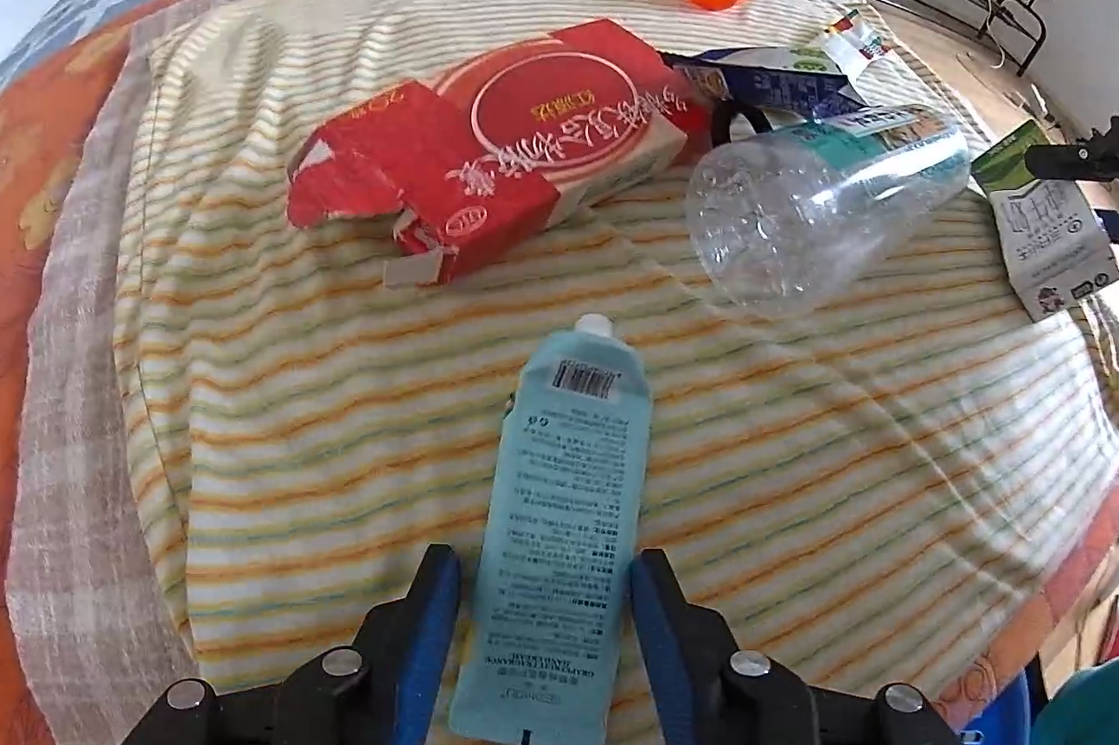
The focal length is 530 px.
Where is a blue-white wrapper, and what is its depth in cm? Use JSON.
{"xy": [771, 84], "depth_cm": 13.5}
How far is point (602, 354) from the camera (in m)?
0.127
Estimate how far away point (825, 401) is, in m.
0.148
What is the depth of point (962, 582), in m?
0.136
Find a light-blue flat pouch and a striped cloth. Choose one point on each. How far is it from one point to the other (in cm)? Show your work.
Light-blue flat pouch: pixel (572, 470), depth ≈ 11.5 cm
Striped cloth: pixel (331, 435), depth ≈ 13.0 cm
Offset in the image plane ≈ 6.1 cm
Depth offset = 13.0 − 11.5 = 1.5 cm
Distance = √(offset in the image plane² + depth offset²) = √(6.1² + 1.5²) = 6.3 cm
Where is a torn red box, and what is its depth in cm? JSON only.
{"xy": [502, 140], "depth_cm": 14.0}
